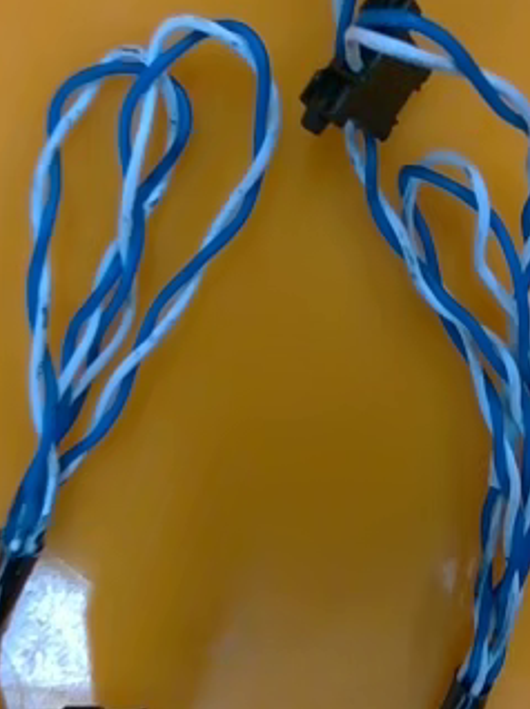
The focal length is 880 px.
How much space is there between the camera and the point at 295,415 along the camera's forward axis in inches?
3.78

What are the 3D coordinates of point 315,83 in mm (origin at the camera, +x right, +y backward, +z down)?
(4, -76, -24)

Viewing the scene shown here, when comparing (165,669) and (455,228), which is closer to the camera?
(455,228)

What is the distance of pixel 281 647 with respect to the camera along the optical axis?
0.108 metres

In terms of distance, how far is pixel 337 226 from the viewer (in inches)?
3.46

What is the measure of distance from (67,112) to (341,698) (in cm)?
7.6

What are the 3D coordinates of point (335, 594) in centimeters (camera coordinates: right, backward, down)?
(0.8, -10.5, 2.8)

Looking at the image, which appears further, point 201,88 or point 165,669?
point 165,669

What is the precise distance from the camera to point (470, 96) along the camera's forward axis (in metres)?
0.083

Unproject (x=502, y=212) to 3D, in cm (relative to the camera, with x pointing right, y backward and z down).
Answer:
(2.4, -8.7, -1.4)

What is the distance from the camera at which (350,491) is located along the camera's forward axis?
100mm

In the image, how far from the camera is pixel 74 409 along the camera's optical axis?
93 millimetres

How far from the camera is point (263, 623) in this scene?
107mm

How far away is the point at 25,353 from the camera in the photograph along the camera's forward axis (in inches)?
3.71

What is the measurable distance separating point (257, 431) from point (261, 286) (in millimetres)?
17

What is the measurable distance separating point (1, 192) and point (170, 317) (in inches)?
0.81

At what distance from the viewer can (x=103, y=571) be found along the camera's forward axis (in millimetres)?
104
